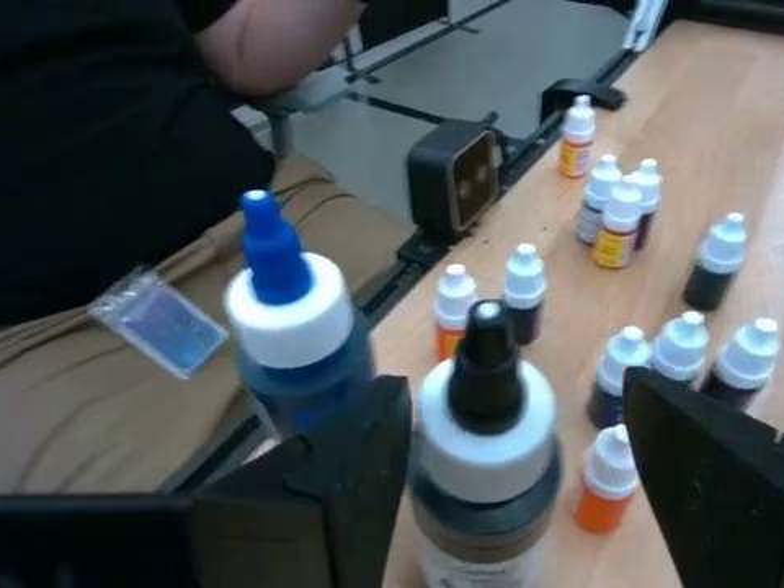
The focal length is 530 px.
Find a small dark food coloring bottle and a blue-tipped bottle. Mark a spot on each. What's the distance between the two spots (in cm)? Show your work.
Small dark food coloring bottle: at (721, 253), depth: about 23.1 cm
Blue-tipped bottle: at (296, 320), depth: about 12.0 cm
Offset across the image: about 15.1 cm
Depth offset = 23.1 - 12.0 = 11.1 cm
Straight-line distance = sqrt(offset across the image^2 + depth offset^2) = sqrt(15.1^2 + 11.1^2) = 18.7 cm
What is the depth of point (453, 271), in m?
0.20
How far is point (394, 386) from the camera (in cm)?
9.5
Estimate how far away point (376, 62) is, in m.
2.64
